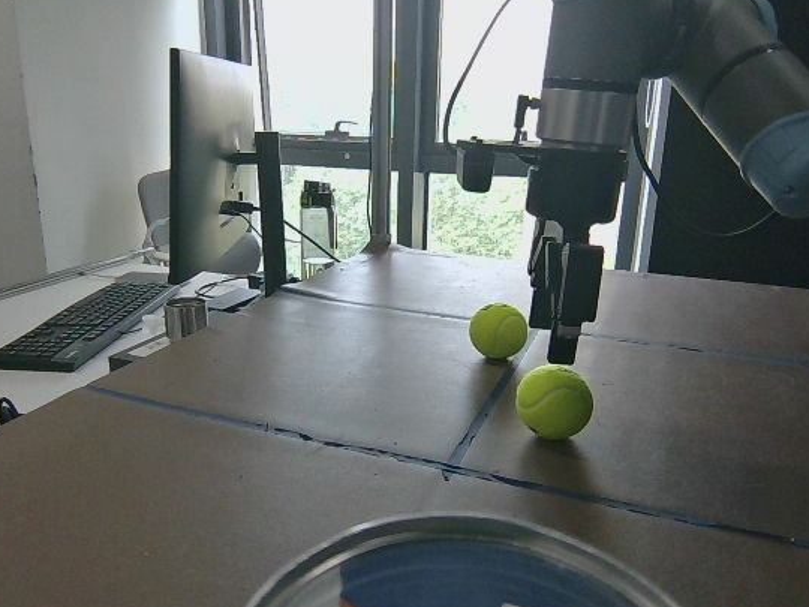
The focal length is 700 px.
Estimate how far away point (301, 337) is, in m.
0.886
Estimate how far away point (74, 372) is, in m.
1.022
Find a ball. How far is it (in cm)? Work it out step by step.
Location: (555, 399)
Edges: (527, 374), (582, 429)
Apparent size = sqrt((582 - 527)^2 + (429 - 374)^2) = 78 px
True size ≈ 6.7 cm
Distance from the camera = focal length * true size / apparent size = 700 * 6.7 / 78 = 60.1 cm
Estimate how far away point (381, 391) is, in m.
0.729
